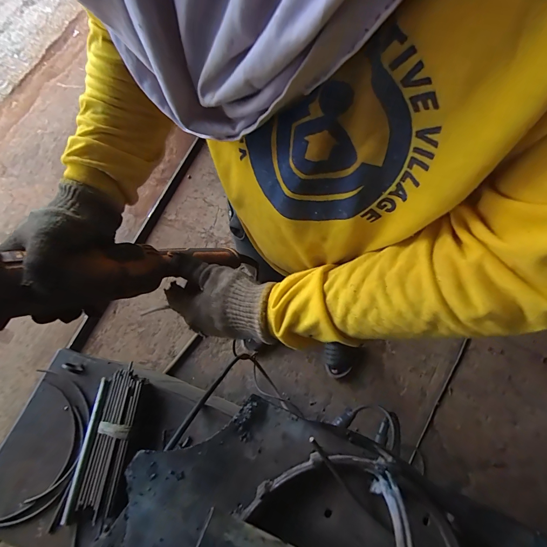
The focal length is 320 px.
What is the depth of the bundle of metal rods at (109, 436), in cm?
59.4
